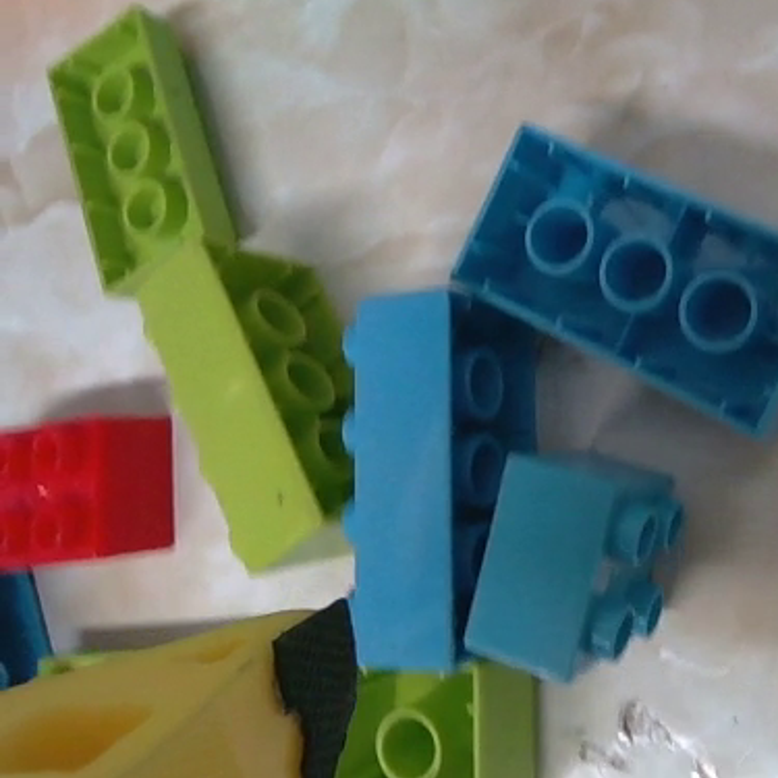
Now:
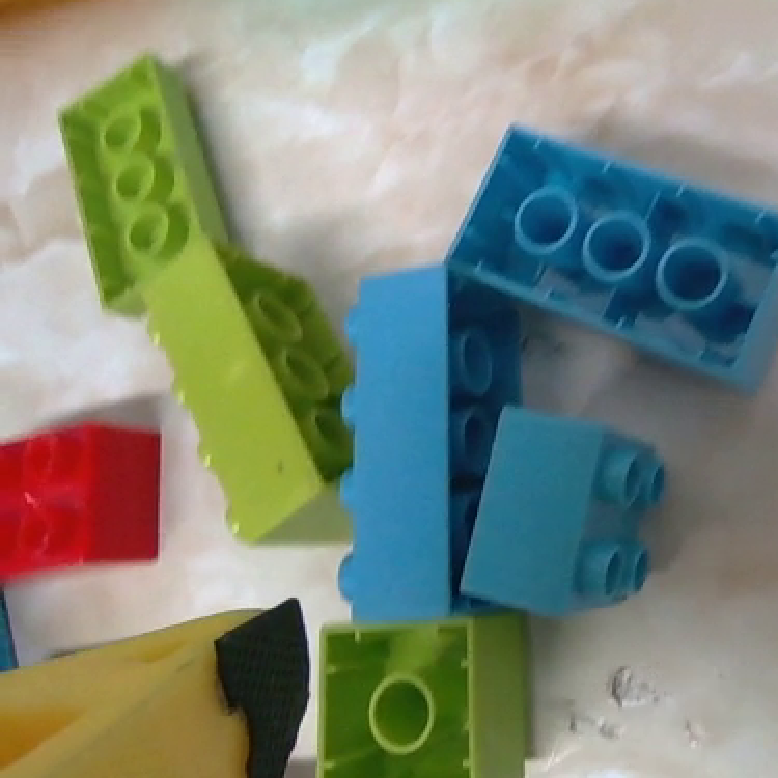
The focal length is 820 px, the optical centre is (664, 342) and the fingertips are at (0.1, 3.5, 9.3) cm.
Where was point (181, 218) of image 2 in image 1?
[180, 194]
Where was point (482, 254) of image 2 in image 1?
[490, 268]
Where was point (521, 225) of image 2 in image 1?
[532, 242]
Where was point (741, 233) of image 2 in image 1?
[776, 260]
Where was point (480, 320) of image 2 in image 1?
[489, 338]
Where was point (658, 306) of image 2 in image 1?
[681, 339]
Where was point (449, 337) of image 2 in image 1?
[452, 367]
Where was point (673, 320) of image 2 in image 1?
[697, 356]
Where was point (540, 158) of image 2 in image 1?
[555, 162]
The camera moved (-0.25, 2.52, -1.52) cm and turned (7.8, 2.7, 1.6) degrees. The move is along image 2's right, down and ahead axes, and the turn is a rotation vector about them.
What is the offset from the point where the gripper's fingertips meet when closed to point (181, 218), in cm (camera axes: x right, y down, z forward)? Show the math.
Same point in image 1: (180, 194)
Lens distortion: small
Without the rotation = (180, 194) rotated by (-7.8, -2.7, -1.6) degrees = (131, 319)
Disparity in y = 319 - 218 = 101 px
Pixels from centre = 319 - 342 = -23 px
Depth = (focal length * move down - pixels from centre * move ahead) / disparity = (820 * 2.52 - (-23) * (-1.52)) / 101 = (2066.4 - 34.96) / 101 = 2031.44 / 101 = 20.1 cm
Right of the camera = (x - centre x) * depth / focal length = (181 - 664) * 20.1 / 820 = -11.8 cm
Down from the camera = (y - centre y) * depth / focal length = (218 - 342) * 20.1 / 820 = -3.0 cm
From the fingertips = (right, down, depth) - fingertips = (-11.8, -3.0, 20.1) - (0.1, 3.5, 9.3) = (-11.9, -6.5, 10.8) cm
Between the fingers? no
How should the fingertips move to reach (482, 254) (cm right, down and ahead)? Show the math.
Same point in image 1: (490, 268)
Lens distortion: small
Without the rotation = (490, 268) rotated by (-7.8, -2.7, -1.6) degrees = (449, 385)
Disparity in y = 385 - 254 = 131 px
Pixels from centre = 385 - 342 = 43 px
Depth = (focal length * move down - pixels from centre * move ahead) / disparity = (820 * 2.52 - 43 * (-1.52)) / 131 = (2066.4 - (-65.36)) / 131 = 2131.76 / 131 = 16.3 cm
Right of the camera = (x - centre x) * depth / focal length = (482 - 664) * 16.3 / 820 = -3.6 cm
Down from the camera = (y - centre y) * depth / focal length = (254 - 342) * 16.3 / 820 = -1.7 cm
From the fingertips = (right, down, depth) - fingertips = (-3.6, -1.7, 16.3) - (0.1, 3.5, 9.3) = (-3.7, -5.2, 7.0) cm
Between the fingers? no
